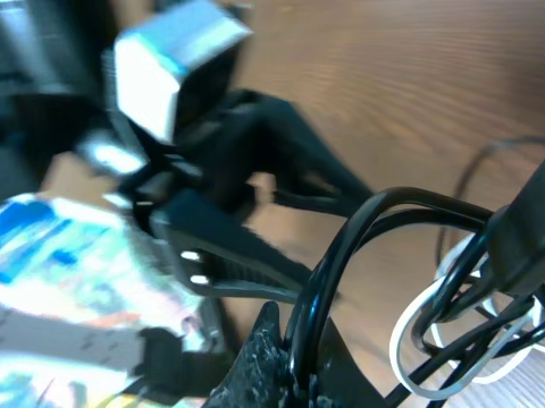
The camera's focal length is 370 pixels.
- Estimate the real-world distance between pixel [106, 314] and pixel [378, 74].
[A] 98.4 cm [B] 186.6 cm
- [A]
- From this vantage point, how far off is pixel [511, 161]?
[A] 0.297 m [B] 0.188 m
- [A]
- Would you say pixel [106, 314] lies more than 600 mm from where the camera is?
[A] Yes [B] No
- [A]
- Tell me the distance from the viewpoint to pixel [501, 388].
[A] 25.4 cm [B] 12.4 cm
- [A]
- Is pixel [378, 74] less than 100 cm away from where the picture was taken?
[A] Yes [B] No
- [A]
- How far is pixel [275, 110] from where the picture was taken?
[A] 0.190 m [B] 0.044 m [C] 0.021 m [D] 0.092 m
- [A]
